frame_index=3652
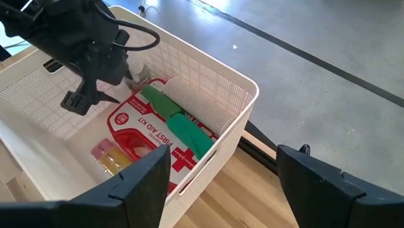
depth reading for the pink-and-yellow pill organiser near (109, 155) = 1.6 ft
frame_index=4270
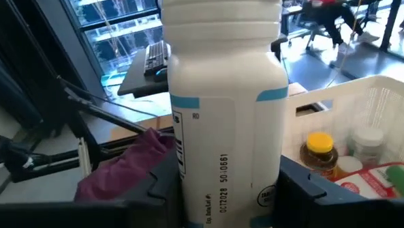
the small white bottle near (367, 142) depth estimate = 1.5 ft
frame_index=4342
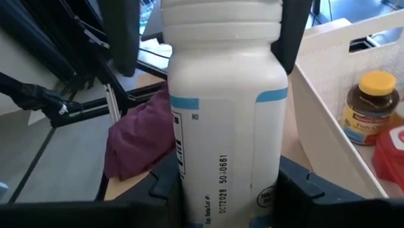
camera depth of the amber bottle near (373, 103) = 1.2 ft
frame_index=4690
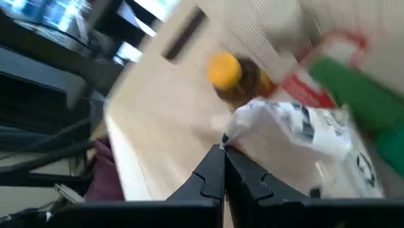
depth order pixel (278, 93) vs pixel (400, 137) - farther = Pixel (278, 93)
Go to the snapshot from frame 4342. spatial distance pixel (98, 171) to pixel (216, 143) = 6.8 ft
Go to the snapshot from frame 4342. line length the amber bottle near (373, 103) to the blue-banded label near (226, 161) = 1.3 ft
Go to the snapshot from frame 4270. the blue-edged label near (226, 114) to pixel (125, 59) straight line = 13.0 ft
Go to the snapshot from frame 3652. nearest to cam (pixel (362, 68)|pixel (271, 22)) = Pixel (362, 68)
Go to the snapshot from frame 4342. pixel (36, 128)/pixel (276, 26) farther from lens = Pixel (36, 128)
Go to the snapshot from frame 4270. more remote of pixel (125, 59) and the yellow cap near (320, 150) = Pixel (125, 59)
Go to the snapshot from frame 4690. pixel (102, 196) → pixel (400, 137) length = 2.0 ft
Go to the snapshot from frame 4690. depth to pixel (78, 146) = 2.1 ft
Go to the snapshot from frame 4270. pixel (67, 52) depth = 8.3 ft
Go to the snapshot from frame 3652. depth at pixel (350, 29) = 6.3 ft
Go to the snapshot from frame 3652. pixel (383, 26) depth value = 6.3 ft
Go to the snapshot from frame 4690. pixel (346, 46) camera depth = 0.8 ft
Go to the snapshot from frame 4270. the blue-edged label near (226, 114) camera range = 0.2 ft
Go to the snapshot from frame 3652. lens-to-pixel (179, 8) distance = 7.6 ft
